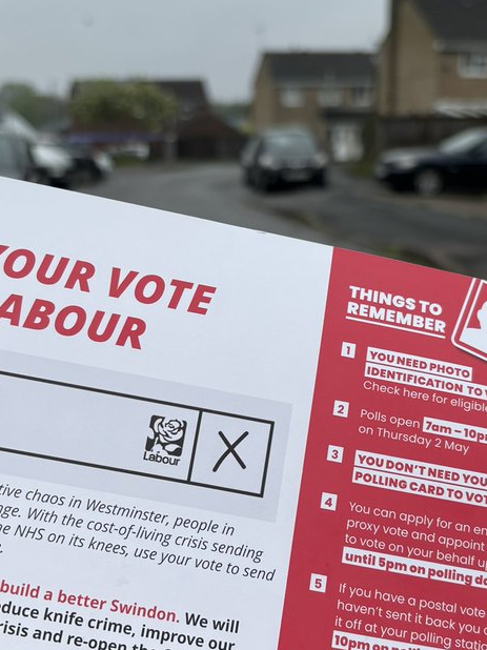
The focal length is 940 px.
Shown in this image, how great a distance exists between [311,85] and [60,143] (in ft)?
145

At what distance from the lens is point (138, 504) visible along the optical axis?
1.26 metres

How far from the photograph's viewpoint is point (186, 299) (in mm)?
1327

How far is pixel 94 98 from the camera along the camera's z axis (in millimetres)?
73482

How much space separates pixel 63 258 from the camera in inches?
52.6

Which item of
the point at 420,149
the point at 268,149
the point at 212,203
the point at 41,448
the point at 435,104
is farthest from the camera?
the point at 435,104

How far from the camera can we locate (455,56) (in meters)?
48.9

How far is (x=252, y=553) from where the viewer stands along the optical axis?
4.16 ft

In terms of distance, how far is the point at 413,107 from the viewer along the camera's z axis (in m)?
51.4

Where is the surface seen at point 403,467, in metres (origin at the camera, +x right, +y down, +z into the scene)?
(0.22, 0.20, 1.32)

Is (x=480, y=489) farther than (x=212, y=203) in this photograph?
No

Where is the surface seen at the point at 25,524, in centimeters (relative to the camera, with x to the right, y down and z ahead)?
(-29, 26, 124)

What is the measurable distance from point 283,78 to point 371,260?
253ft

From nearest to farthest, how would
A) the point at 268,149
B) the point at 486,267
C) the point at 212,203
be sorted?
the point at 486,267
the point at 212,203
the point at 268,149

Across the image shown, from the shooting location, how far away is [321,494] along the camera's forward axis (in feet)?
4.26

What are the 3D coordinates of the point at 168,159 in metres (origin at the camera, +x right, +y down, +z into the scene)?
(-5.21, -11.50, 65.96)

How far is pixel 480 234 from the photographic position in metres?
15.2

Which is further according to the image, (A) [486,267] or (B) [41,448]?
(A) [486,267]

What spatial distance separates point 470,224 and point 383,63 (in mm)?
37239

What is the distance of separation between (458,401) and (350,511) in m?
0.23

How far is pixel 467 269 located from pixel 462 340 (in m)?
10.4

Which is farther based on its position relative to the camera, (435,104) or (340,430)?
(435,104)

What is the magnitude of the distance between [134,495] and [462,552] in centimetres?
46
